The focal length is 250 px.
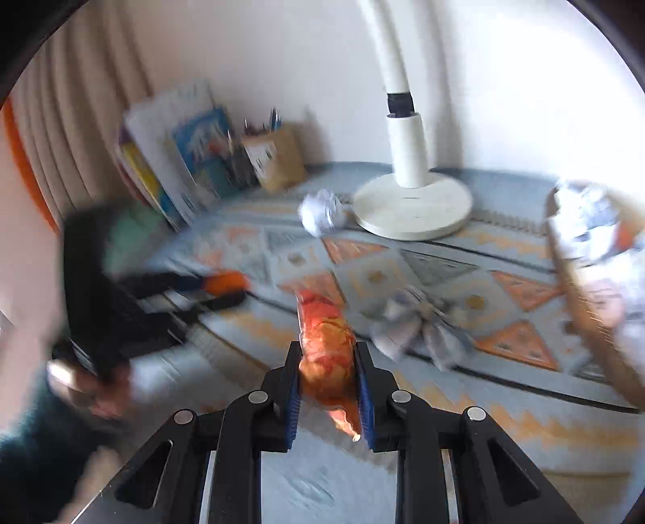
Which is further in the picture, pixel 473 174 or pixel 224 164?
pixel 224 164

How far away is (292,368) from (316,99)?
42.8 cm

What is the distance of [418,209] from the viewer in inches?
10.73

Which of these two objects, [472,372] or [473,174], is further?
[473,174]

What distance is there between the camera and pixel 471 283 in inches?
8.04

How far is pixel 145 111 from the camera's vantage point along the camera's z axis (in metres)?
0.30

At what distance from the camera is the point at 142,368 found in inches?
9.82

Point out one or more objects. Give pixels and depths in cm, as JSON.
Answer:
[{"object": "crumpled grey wrapper", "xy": [419, 327], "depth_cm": 18.5}, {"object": "orange-red snack packet", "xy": [325, 347], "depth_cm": 11.3}, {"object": "mandarin", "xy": [226, 282], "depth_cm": 20.7}]

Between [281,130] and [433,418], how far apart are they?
1.437ft

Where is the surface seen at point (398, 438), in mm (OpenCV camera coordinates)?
(23, 48, 64)

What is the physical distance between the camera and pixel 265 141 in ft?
1.19

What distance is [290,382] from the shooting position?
0.09m

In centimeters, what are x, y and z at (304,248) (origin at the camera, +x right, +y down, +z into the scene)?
(-2.6, -4.6, 30.8)

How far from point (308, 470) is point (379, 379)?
0.11 m

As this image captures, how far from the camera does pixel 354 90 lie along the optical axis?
298 millimetres

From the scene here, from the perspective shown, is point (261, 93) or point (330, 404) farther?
point (261, 93)

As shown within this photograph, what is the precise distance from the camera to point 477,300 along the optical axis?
191 mm

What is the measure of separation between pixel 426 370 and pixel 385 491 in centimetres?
9.5
